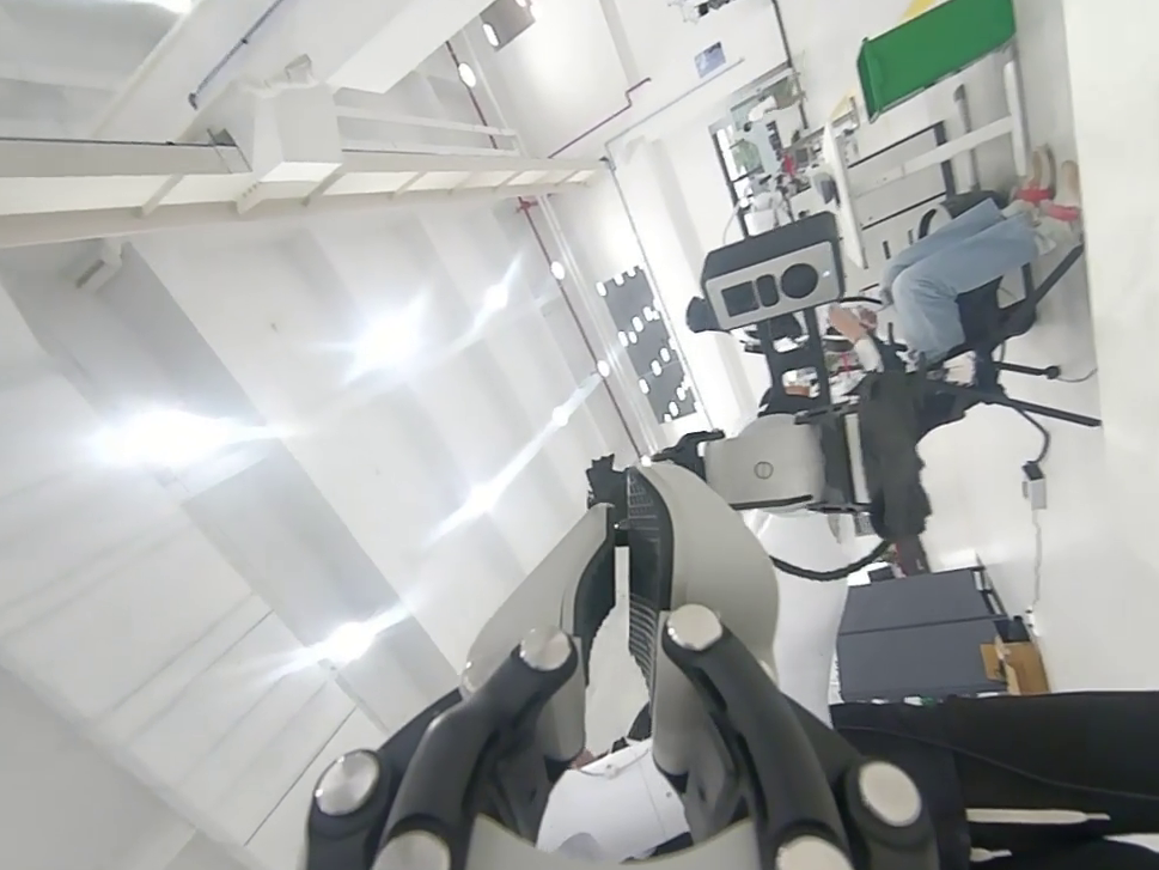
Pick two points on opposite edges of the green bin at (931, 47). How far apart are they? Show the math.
Real size ≈ 21.8 cm
Edge pixels: (920, 15), (952, 73)
Size in pixels = √((952 − 920)² + (73 − 15)²) = 66 px
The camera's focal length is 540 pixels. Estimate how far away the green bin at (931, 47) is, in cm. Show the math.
Depth = focal length × real size ÷ size in pixels = 540 × 21.8 ÷ 66 = 178.4 cm
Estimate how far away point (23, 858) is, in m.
3.304
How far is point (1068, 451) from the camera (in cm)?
233.8
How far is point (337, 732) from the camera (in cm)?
471.6
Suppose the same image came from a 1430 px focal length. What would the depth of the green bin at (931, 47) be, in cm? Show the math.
Depth = focal length × real size ÷ size in pixels = 1430 × 21.8 ÷ 66 = 472.3 cm
